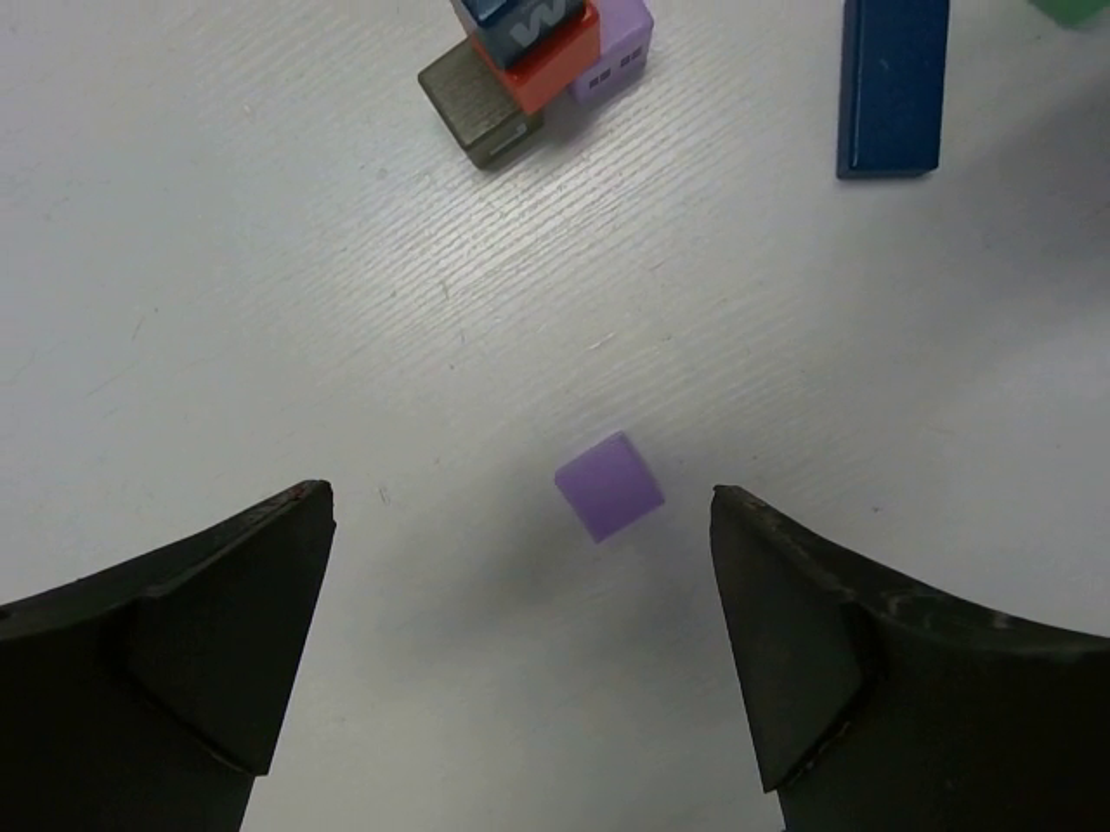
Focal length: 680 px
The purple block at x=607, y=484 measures 3 centimeters across.
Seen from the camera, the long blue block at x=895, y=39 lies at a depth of 22 centimeters.
